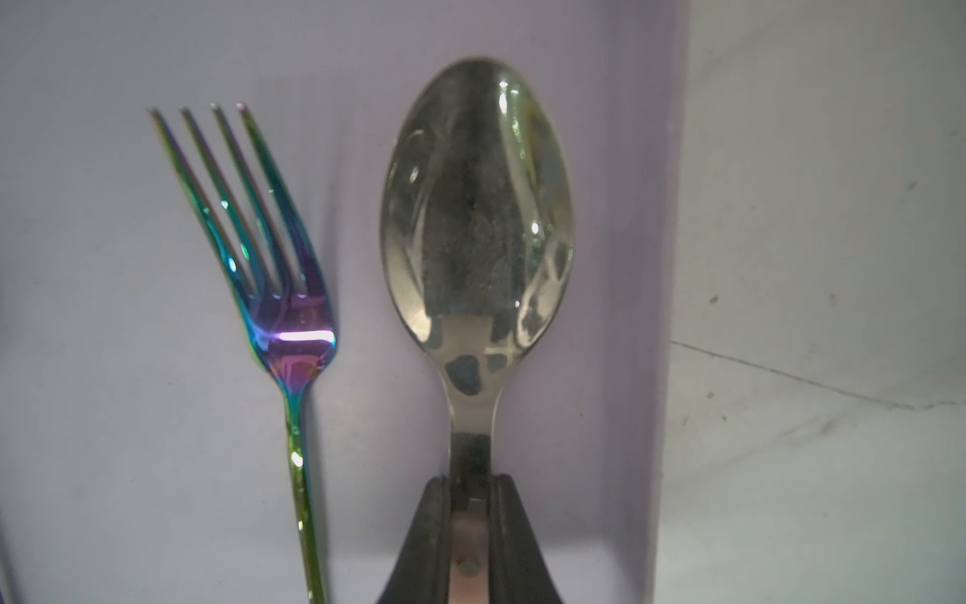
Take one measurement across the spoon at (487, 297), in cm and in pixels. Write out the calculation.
Physical span ≈ 4.1 cm
Edge pixels: (388, 288), (558, 305)
Span in pixels = √((558 - 388)² + (305 - 288)²) = 171 px
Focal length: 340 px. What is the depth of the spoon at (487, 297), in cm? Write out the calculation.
Distance = focal length × physical span / span in pixels = 340 × 4.1 / 171 = 8.2 cm
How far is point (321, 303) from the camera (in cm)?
8.4
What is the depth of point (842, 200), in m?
0.086
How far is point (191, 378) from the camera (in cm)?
8.7
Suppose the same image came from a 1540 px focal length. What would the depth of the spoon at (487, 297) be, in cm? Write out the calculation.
Distance = focal length × physical span / span in pixels = 1540 × 4.1 / 171 = 36.9 cm
